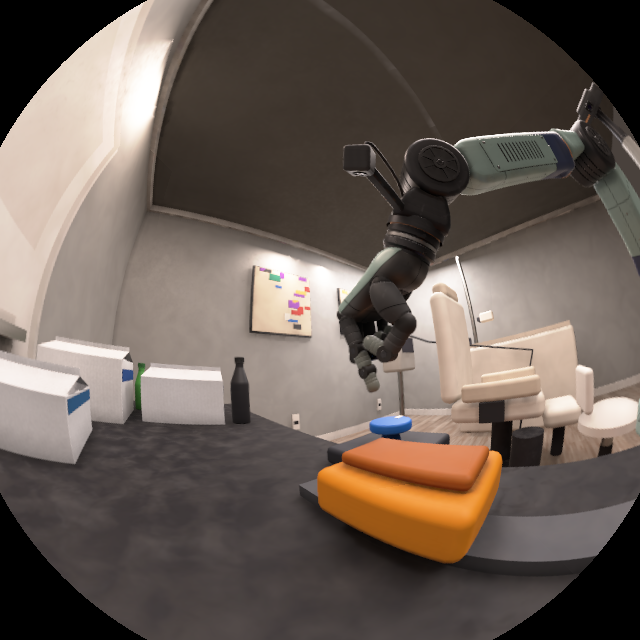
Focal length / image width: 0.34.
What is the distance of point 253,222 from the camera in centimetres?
271.3

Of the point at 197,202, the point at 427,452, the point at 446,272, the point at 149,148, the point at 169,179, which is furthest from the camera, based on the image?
the point at 446,272

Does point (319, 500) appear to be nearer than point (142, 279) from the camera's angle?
Yes

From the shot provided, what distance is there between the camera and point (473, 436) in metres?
1.956

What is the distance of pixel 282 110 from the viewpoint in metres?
1.217

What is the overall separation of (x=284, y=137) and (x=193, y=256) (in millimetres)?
1690

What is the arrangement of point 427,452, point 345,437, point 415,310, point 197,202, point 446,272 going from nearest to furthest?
1. point 427,452
2. point 197,202
3. point 345,437
4. point 446,272
5. point 415,310

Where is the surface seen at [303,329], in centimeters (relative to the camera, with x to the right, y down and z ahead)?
(-22.2, 12.8, 293.6)

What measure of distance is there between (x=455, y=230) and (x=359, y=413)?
132.92 inches

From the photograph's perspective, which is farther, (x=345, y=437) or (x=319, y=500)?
(x=345, y=437)

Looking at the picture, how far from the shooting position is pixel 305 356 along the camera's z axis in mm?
2939

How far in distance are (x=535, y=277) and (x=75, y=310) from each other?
5235 mm

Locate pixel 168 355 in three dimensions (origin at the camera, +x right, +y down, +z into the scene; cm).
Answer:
(-158.3, 37.1, 189.2)

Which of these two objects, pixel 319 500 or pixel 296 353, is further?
pixel 296 353

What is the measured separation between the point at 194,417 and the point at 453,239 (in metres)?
4.098

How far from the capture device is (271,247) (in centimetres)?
299.9

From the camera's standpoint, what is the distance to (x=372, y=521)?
0.095 metres

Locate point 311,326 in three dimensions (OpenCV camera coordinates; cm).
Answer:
(-12.1, 9.2, 311.7)

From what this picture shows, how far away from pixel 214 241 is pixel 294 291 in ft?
4.226

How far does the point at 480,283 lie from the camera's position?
310.9 cm

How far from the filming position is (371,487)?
11.2cm

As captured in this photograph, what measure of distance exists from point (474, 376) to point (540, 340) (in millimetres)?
969

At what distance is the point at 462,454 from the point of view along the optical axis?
10.9 centimetres
